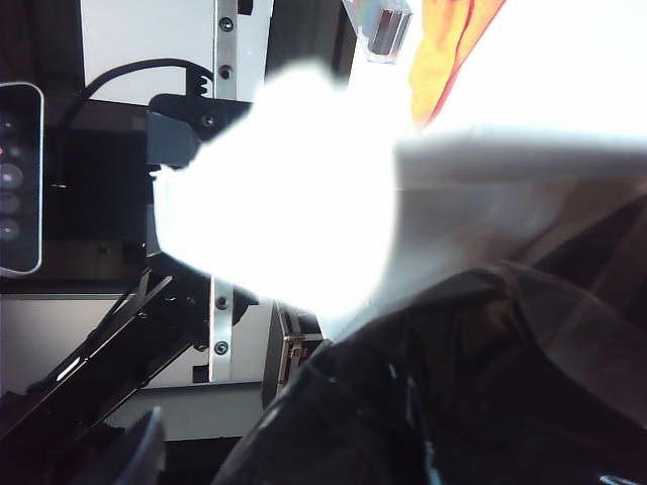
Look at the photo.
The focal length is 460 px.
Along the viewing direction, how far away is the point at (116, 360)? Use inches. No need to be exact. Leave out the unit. 14
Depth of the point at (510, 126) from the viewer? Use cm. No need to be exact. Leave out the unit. 41
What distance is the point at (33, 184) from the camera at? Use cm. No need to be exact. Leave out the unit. 18
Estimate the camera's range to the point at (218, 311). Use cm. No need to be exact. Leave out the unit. 21
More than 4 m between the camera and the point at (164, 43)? No.
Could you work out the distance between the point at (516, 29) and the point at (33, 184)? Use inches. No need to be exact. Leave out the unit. 16
